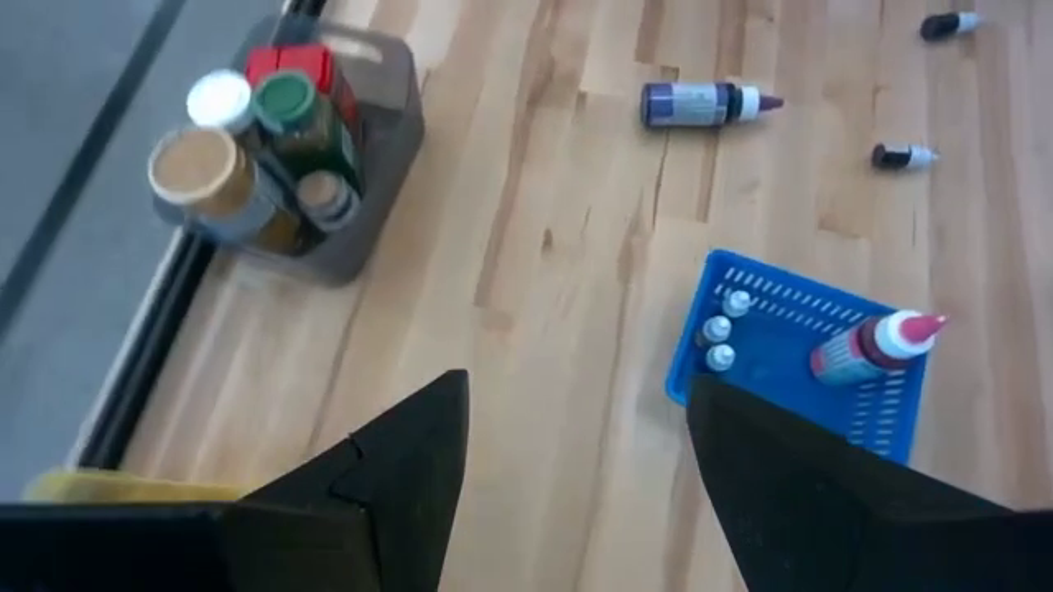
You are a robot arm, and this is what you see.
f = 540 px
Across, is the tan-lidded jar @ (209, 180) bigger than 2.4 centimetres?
Yes.
